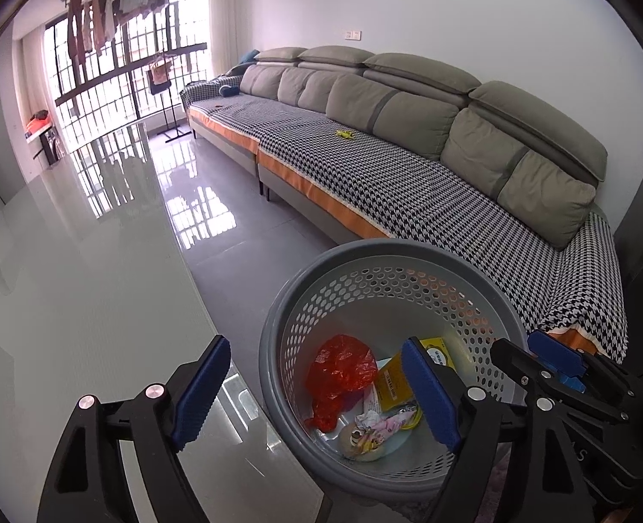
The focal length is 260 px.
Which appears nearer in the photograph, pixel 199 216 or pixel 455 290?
pixel 455 290

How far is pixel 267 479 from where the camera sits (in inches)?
4.52

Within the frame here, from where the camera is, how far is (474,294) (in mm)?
258

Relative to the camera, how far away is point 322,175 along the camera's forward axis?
3.023 ft

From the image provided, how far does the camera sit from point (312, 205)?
1068 mm

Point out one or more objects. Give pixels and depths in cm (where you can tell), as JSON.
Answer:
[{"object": "pink snack wrapper", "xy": [385, 423], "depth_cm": 30.0}, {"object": "grey perforated basket", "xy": [274, 339], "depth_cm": 19.4}, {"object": "yellow box", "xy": [433, 350]}, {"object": "glossy grey table", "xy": [80, 283]}, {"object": "long grey sofa", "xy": [402, 113], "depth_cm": 110.9}]

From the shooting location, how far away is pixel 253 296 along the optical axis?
42.57 inches

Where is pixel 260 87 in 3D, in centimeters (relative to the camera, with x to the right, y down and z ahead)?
(-53.3, -154.7, 192.4)

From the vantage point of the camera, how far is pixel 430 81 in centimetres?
104.5

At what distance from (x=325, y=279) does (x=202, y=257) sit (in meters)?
1.133

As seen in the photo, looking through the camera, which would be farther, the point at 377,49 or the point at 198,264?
the point at 377,49

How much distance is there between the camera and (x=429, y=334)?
1.054 feet

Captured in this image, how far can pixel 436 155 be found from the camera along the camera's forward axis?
1103 mm

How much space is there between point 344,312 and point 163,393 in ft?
0.896

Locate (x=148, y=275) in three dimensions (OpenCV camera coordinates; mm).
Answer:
(-164, 12, 212)

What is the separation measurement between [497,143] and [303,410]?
3.813ft

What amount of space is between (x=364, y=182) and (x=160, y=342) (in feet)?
2.636

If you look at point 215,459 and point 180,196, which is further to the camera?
point 180,196
